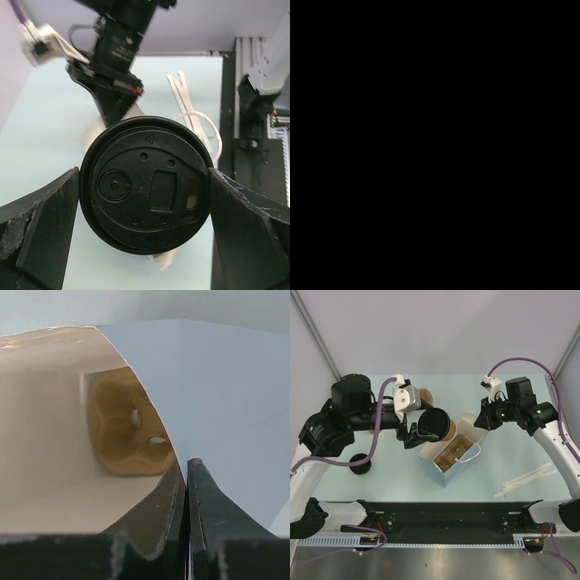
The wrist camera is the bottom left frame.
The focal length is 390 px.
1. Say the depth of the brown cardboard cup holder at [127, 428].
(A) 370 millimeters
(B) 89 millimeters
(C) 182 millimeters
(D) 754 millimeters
A
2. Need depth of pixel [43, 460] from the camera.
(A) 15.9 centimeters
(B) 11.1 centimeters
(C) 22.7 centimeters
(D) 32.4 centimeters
D
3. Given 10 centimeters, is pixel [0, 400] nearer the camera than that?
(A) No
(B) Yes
A
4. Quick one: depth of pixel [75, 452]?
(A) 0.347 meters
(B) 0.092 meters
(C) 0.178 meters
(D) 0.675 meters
A
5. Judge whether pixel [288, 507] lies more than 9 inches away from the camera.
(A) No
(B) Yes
B
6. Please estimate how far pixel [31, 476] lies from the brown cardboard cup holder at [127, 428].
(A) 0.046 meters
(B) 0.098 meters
B
